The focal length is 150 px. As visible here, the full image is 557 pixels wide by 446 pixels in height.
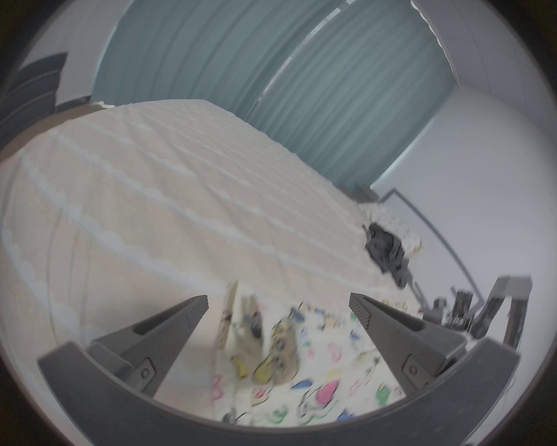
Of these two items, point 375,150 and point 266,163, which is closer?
point 266,163

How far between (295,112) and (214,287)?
4.732 ft

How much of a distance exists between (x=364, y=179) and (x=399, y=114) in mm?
912

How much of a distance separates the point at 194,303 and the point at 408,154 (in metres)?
2.32

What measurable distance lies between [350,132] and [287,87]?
751 millimetres

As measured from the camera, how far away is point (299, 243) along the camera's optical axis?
11.00 inches

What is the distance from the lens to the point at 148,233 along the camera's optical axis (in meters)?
0.12

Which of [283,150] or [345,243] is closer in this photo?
[345,243]

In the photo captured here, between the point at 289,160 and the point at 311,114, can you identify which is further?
the point at 311,114

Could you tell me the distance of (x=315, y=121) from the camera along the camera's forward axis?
1193mm

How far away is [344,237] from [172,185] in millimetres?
493

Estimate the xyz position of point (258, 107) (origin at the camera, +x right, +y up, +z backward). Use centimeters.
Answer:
(-16.0, 96.5, -106.3)

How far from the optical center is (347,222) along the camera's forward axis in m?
0.63

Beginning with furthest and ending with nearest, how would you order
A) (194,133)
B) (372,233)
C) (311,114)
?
(311,114) > (372,233) > (194,133)

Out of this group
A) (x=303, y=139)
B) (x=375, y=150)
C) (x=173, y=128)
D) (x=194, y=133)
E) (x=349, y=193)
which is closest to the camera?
(x=173, y=128)

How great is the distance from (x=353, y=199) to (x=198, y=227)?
1.81 meters

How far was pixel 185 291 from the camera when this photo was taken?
0.11m

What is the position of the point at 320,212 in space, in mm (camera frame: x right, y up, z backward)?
(147, 36, -499)

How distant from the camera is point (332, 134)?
128.9 cm

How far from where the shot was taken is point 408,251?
3.350 feet

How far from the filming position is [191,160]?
0.808 feet

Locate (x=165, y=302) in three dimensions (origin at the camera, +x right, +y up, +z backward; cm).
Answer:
(-8.9, -6.4, -9.5)

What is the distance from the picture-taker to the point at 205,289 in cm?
12.5
